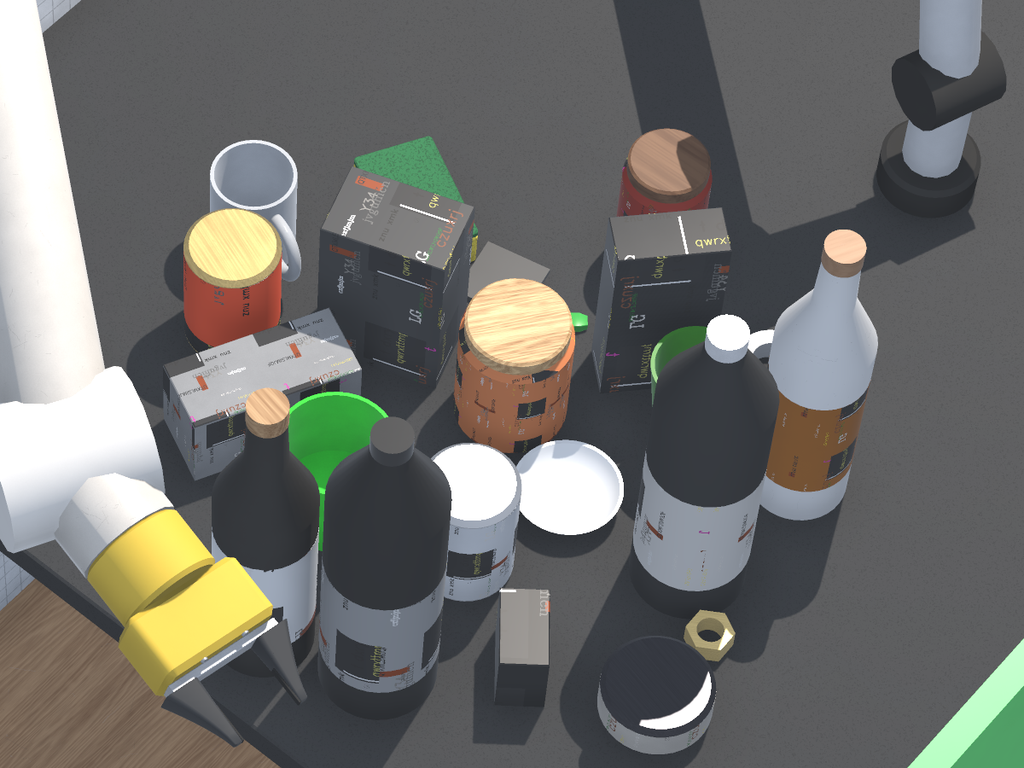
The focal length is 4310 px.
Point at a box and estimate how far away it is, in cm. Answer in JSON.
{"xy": [246, 368], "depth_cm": 321.9}
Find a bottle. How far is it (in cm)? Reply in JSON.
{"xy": [270, 524], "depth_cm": 299.4}
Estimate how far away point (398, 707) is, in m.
3.133
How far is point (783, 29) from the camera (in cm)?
352.7
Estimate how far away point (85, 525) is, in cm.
273.3
